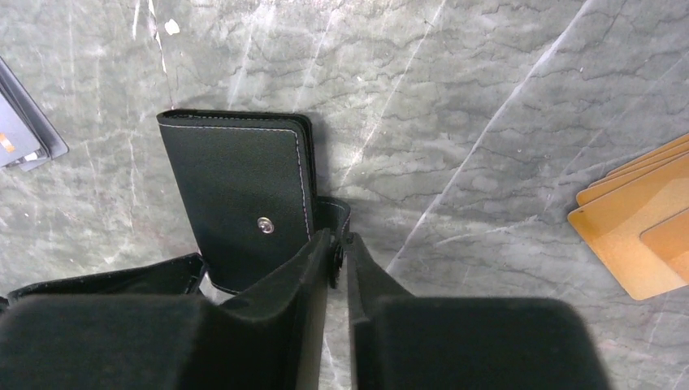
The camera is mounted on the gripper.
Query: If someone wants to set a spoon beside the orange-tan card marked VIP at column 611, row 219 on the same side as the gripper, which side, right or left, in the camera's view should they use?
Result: left
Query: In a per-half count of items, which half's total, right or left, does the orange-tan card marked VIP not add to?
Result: left
